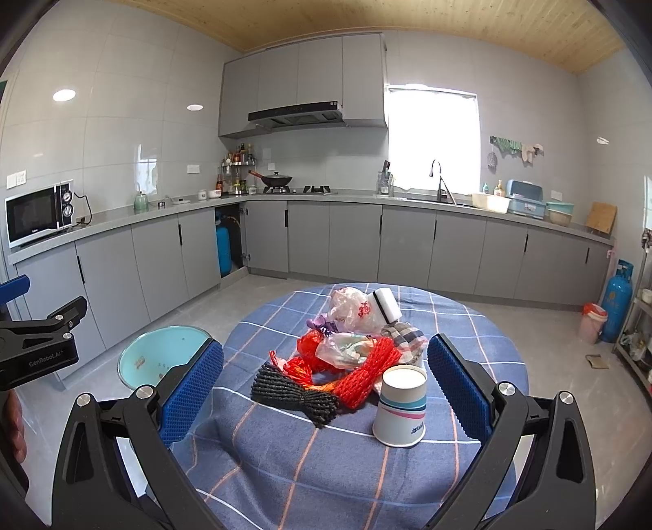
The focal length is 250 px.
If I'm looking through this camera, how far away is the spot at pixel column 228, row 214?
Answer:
about 2.26 m
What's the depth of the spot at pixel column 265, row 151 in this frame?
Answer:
about 2.60 m
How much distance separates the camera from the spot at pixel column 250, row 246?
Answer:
about 2.36 m
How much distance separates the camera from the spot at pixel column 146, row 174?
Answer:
about 1.63 m
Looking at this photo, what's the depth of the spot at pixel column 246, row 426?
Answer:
about 0.26 m
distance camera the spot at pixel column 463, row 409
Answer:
about 0.07 m
